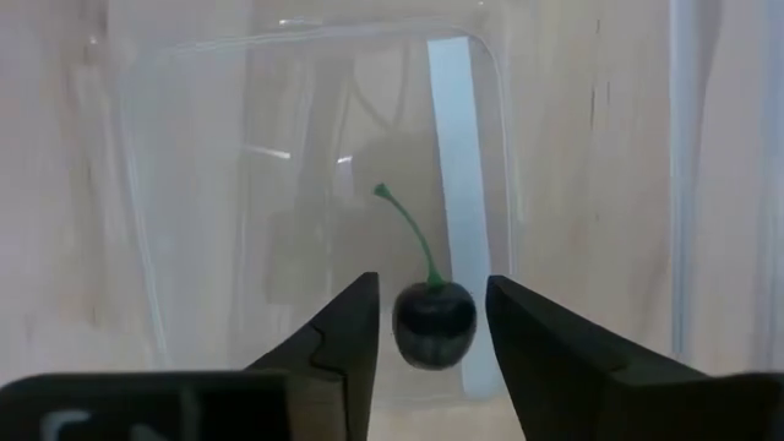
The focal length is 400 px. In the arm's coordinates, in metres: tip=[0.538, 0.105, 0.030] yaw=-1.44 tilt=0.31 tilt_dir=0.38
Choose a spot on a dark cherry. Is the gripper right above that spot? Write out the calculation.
Dark cherry: pixel (434, 314)
Spot straight below the gripper: (429, 292)
Gap right in the image ≈ 0.001 m
Gap up in the image ≈ -0.004 m
Image right, in the arm's axes = (cos(yaw), sin(yaw)) = (cos(-1.44), sin(-1.44)) = (0.130, -0.991)
Image up, in the arm's axes = (-sin(yaw), cos(yaw)) = (0.991, 0.130)
Move = gap right × image right + gap up × image up = 0.001 × (0.130, -0.991) + (-0.004) × (0.991, 0.130) = (-0.004, -0.002) m
New position = tip + move = (0.538, 0.105) + (-0.004, -0.002) = (0.534, 0.103) m
Distance to move = √((-0.004)² + (-0.002)²) = 0.004 m
Lined up (within 0.02 m)? 0.004 < 0.02, so yes
